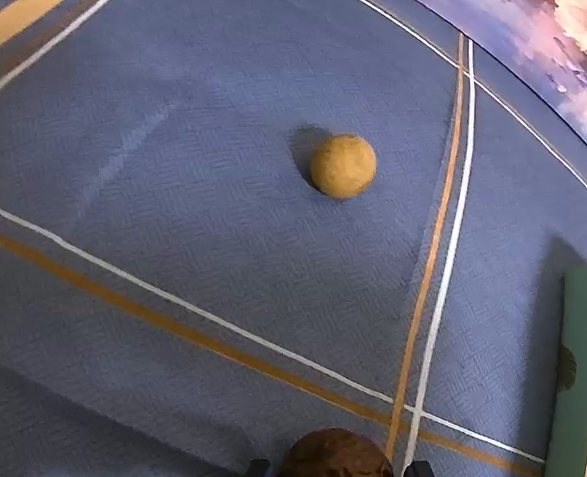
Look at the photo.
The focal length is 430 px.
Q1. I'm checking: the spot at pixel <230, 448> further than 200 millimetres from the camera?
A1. no

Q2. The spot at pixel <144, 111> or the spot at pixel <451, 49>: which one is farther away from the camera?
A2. the spot at pixel <451, 49>

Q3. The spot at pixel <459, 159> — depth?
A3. 212 millimetres

